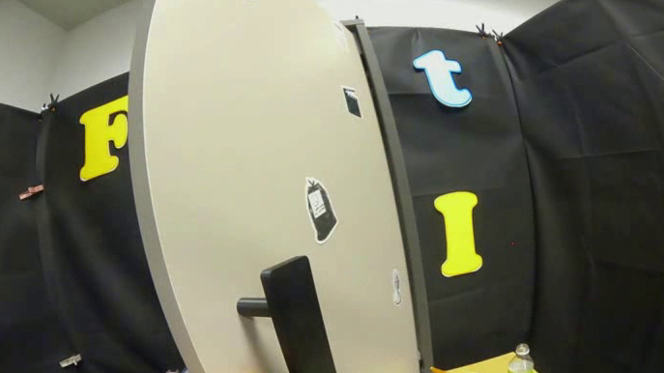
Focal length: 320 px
| deeper of the spot at (591,250) and the green label near (519,372) | the spot at (591,250) |
| camera proximity the spot at (494,262) vs the spot at (120,270) | the spot at (120,270) |
| the spot at (432,48) depth | 984mm |
| measured distance the green label near (519,372) to the spot at (494,233) | 560mm |
| the spot at (532,354) camera range | 883mm |
| lens-to-spot at (516,310) distance | 910mm |
